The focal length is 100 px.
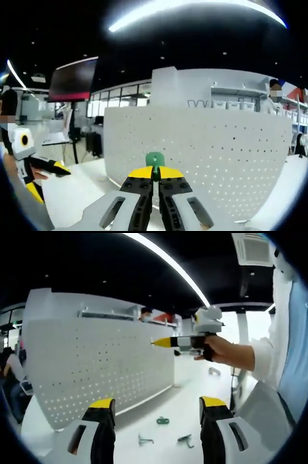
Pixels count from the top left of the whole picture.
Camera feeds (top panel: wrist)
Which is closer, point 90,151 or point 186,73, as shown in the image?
point 90,151

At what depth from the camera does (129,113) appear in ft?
1.134

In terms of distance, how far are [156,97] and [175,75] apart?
33.59 inches

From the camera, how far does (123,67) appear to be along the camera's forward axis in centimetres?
300.1

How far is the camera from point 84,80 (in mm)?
568

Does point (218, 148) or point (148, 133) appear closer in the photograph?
point (218, 148)

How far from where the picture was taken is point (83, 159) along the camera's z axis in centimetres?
190.5

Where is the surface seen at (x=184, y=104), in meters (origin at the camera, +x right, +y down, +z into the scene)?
(0.757, -0.395, 2.643)

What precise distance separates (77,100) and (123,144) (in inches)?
21.38

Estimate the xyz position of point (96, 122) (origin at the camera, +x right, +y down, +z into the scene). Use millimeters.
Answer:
(-1713, 89, 2594)

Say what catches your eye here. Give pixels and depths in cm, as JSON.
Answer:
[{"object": "small green hook", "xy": [155, 159], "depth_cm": 12.3}, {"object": "dark screen", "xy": [72, 79], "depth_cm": 55.8}]

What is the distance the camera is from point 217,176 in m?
0.192

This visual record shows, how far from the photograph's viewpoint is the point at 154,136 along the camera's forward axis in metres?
0.291

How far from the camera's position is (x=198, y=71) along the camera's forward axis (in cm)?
247.0

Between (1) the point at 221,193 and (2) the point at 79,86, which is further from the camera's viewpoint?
(2) the point at 79,86

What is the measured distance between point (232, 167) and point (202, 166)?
82mm

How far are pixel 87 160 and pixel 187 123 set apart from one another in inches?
102.82

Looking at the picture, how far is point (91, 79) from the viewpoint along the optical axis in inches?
22.58
